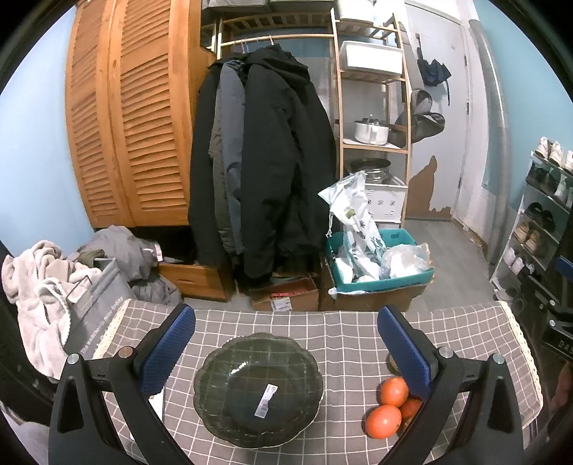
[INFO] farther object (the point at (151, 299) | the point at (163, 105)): The point at (151, 299)
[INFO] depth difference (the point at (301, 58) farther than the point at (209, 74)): 10.6 inches
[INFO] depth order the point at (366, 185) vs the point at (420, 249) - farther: The point at (366, 185)
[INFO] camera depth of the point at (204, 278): 36.7 inches
